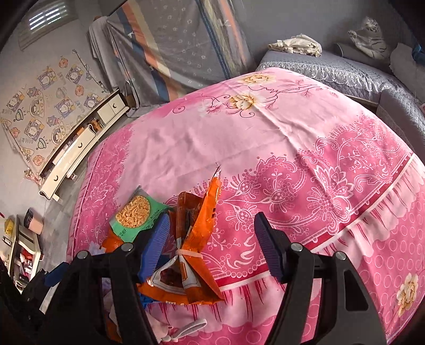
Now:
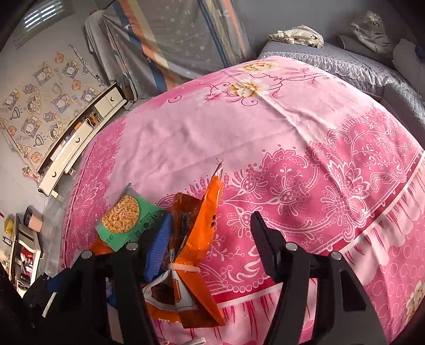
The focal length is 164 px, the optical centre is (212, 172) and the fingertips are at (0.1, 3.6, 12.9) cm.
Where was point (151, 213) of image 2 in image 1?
[160, 210]
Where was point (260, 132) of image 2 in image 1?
[256, 141]
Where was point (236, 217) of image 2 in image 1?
[234, 213]
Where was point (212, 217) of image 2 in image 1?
[212, 209]
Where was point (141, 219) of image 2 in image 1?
[151, 216]
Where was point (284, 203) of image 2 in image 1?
[275, 202]
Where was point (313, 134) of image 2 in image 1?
[303, 143]
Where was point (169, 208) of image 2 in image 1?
[175, 207]
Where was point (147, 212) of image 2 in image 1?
[157, 209]
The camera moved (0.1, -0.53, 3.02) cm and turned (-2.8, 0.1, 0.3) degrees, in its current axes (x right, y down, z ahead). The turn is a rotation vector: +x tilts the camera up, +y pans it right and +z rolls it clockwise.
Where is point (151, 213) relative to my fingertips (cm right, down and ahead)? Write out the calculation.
In image 1: (160, 210)
Lens distortion: small
With the camera's turn undone = (160, 210) rotated by (2.8, -0.1, -0.3) degrees = (160, 202)
Disparity in y = 202 - 213 = -11 px
Pixels from centre = 202 - 172 = 30 px
Depth = (focal length * move down - pixels from centre * move ahead) / disparity = (164 * (-0.53) - 30 * 3.02) / (-11) = (-86.92 - 90.6) / (-11) = -177.52 / (-11) = 16.1 cm
Right of the camera ≈ -6.5 cm
Down from the camera ≈ 4.4 cm
From the fingertips = (right, down, depth) - fingertips = (-6.5, 4.4, 16.1) - (0.1, 3.6, 12.9) = (-6.6, 0.8, 3.2) cm
Between the fingers? no
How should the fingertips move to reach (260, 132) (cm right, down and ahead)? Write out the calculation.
In image 1: (256, 141)
Lens distortion: small
With the camera's turn undone = (256, 141) rotated by (2.8, -0.1, -0.3) degrees = (256, 132)
Disparity in x = 256 - 260 = -4 px, too small to triangulate
Depth ≈ 20.9 cm
Right of the camera ≈ 6.4 cm
Down from the camera ≈ -5.4 cm
From the fingertips = (right, down, depth) - fingertips = (6.4, -5.4, 20.9) - (0.1, 3.6, 12.9) = (6.3, -9.0, 8.0) cm
Between the fingers? no
